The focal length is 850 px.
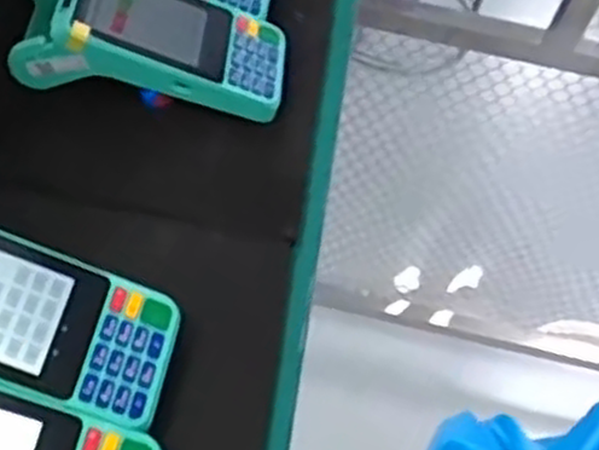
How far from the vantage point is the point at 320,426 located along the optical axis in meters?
1.34

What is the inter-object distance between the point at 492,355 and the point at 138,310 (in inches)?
39.87

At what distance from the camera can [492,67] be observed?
0.89m

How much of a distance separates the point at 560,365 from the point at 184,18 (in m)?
1.01

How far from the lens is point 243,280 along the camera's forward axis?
1.617 ft

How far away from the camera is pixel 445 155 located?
3.382ft

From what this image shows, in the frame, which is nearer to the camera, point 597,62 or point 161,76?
point 161,76

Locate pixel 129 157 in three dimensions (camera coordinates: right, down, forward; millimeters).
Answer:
(-104, -41, 512)

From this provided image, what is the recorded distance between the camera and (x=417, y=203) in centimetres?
111.6

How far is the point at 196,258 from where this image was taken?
49.6cm

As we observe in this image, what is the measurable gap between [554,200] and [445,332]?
0.30m

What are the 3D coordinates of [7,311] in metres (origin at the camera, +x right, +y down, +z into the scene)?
(-0.140, 0.041, 0.399)

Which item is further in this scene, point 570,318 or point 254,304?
point 570,318

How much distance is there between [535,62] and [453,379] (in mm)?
660

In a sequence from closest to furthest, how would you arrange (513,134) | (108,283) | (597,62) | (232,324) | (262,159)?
(108,283)
(232,324)
(262,159)
(597,62)
(513,134)

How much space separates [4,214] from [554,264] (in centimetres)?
91.7

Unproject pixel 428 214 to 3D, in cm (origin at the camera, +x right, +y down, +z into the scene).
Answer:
(17.0, -1.4, 114.1)

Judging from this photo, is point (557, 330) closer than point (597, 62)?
No

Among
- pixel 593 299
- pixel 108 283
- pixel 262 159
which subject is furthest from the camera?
pixel 593 299

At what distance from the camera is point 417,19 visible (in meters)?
0.82

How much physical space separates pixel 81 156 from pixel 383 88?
505mm

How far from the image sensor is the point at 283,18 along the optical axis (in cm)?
60.8

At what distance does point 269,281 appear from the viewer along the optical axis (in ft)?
1.62
